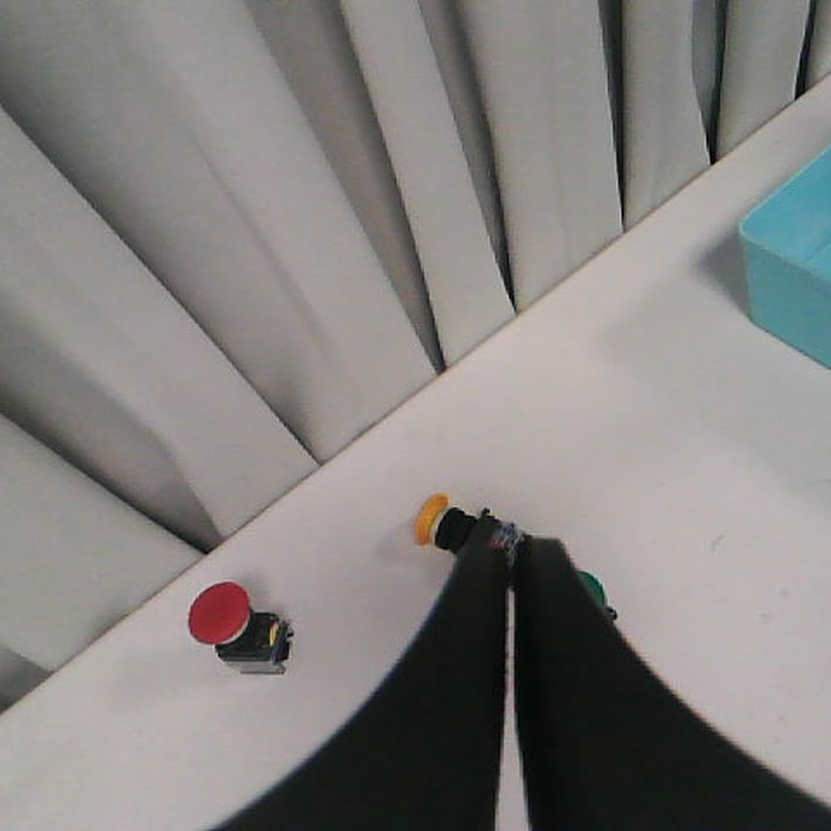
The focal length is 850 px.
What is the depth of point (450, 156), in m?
0.53
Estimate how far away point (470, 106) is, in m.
0.55
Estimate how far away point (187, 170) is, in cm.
43.0
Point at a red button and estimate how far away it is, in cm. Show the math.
Pixel: (219, 610)
Edges: (189, 612), (248, 612)
Size in the image = 248 - 189 = 59 px
Physical size ≈ 3.6 cm
Depth = focal length × physical size / size in the image = 850 × 3.6 / 59 = 51.9 cm
